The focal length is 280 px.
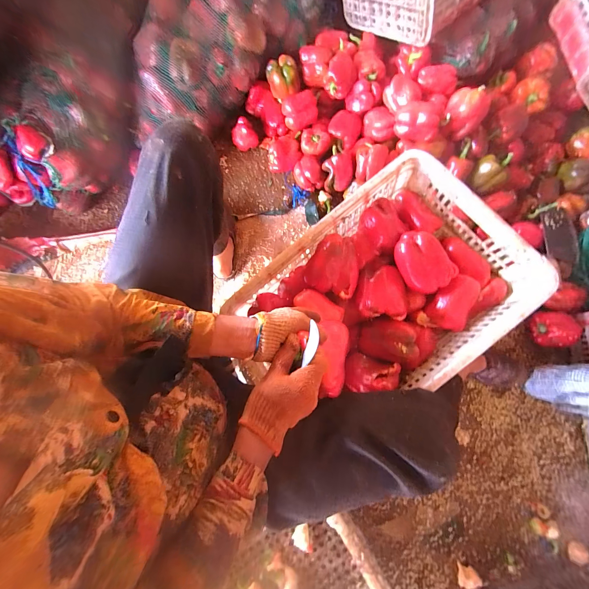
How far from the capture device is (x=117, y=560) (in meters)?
0.217

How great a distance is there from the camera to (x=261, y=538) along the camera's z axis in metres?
0.695

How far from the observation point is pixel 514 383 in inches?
30.02

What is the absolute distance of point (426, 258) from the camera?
0.532 m

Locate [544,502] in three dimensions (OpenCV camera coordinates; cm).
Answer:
(63.7, 53.2, 72.6)

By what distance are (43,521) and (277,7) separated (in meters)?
1.260

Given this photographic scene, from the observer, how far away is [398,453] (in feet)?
1.322

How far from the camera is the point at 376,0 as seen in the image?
0.812 meters

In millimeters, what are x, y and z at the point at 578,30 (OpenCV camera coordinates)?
(737, -686, 740)

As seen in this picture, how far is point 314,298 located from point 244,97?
77.4 centimetres

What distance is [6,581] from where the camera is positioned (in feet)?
0.445

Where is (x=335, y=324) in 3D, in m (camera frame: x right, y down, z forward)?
(0.071, 0.052, 0.492)

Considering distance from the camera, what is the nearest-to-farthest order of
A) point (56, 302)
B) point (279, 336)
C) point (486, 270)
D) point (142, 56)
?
point (56, 302) < point (279, 336) < point (486, 270) < point (142, 56)

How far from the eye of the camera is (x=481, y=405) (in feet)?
2.564

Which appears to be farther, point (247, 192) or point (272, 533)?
point (247, 192)

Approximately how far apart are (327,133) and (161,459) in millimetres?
897

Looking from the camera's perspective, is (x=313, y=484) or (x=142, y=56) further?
(x=142, y=56)

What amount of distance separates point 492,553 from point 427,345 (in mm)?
589

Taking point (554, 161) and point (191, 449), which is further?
point (554, 161)

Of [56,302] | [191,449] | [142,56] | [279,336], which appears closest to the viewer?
[56,302]

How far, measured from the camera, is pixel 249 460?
0.344m

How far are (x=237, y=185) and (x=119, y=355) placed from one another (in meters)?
0.727

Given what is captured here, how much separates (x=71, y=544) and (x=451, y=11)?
1201mm
